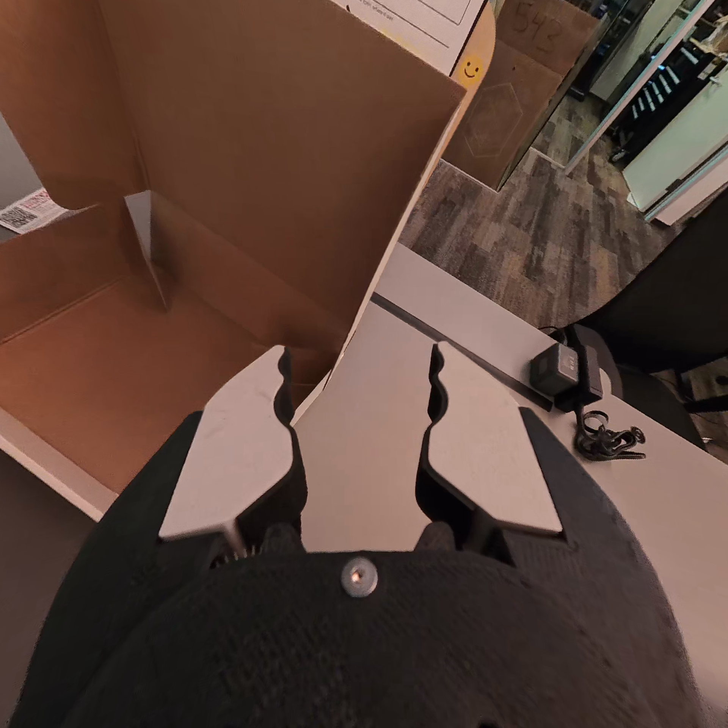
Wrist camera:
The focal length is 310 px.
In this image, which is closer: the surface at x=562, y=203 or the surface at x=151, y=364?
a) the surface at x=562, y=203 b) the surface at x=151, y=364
b)
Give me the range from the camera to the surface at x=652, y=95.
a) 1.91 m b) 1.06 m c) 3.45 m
c)
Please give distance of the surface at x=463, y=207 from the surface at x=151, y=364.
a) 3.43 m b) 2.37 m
b)
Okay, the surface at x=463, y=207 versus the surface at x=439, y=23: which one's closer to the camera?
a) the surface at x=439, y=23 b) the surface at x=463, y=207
a)
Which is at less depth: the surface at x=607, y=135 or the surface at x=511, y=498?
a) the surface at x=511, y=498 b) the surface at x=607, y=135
a)
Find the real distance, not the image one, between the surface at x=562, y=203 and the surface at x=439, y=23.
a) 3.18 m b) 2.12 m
a)
